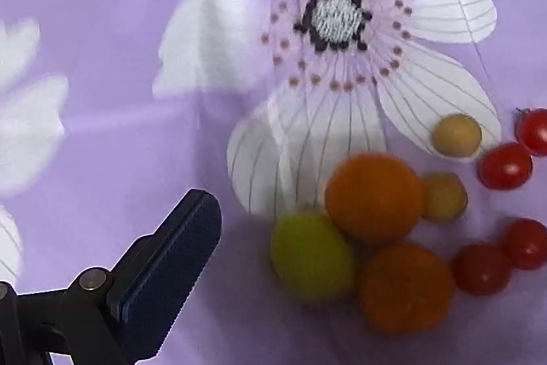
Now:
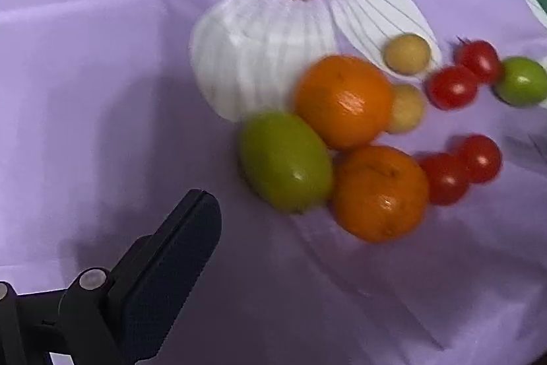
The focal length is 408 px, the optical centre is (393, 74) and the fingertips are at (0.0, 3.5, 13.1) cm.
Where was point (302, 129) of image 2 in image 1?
[326, 232]
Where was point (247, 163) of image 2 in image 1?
[274, 264]
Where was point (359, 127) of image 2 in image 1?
[384, 228]
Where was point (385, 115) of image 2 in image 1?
[416, 210]
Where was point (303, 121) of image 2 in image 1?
[330, 222]
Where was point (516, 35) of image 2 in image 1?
out of view
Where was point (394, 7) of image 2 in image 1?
[448, 82]
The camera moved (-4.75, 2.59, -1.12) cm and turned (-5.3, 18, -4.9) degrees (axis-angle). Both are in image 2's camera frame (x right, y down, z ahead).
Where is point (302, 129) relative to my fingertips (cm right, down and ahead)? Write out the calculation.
Match in image 1: (326, 232)
Lens distortion: small
Without the rotation = (326, 232) rotated by (5.3, -18, 4.9) degrees = (174, 192)
Parallax in x = 174 - 302 = -128 px
Pixels from centre = 174 - 393 = -219 px
Depth = (focal length * move right - pixels from centre * move ahead) / parallax = (408 * (-4.75) - (-219) * (-1.12)) / (-128) = (-1938 - 245.28) / (-128) = -2183.28 / (-128) = 17.1 cm
Right of the camera = (x - centre x) * depth / focal length = (302 - 393) * 17.1 / 408 = -3.8 cm
Down from the camera = (y - centre y) * depth / focal length = (129 - 74) * 17.1 / 408 = 2.3 cm
From the fingertips = (right, down, depth) - fingertips = (-3.8, 2.3, 17.1) - (0.0, 3.5, 13.1) = (-3.8, -1.2, 4.0) cm
Between the fingers? no
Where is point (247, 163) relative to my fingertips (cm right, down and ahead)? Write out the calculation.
Match in image 1: (274, 264)
Lens distortion: large, but it has little effect on this depth
Without the rotation = (274, 264) rotated by (5.3, -18, 4.9) degrees = (106, 228)
Parallax in x = 106 - 247 = -141 px
Pixels from centre = 106 - 393 = -287 px
Depth = (focal length * move right - pixels from centre * move ahead) / parallax = (408 * (-4.75) - (-287) * (-1.12)) / (-141) = (-1938 - 321.44) / (-141) = -2259.44 / (-141) = 16.0 cm
Right of the camera: about -6.1 cm
Down from the camera: about 3.7 cm
From the fingertips = (right, down, depth) - fingertips = (-6.1, 3.7, 16.0) - (0.0, 3.5, 13.1) = (-6.1, 0.2, 2.9) cm
Between the fingers? no
